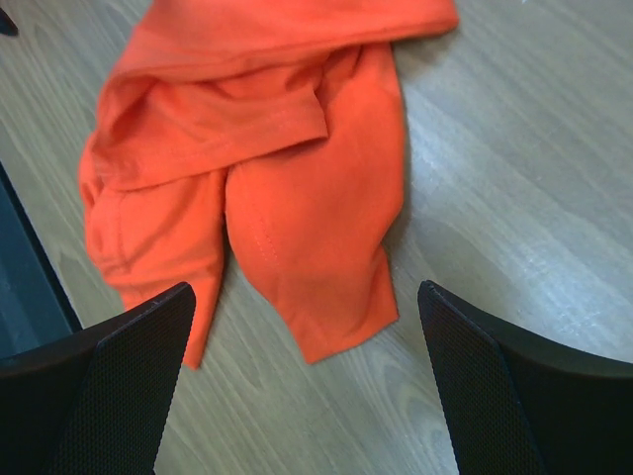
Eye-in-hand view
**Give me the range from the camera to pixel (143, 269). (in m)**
Around 0.25 meters.

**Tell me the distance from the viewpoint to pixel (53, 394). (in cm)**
Somewhere near 7 centimeters.

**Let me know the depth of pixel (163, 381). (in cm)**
12 centimeters.

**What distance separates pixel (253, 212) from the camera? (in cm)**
Somewhere near 22 centimeters.

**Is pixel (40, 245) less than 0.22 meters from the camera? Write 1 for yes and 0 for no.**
0

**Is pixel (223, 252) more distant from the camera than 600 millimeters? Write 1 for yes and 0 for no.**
0

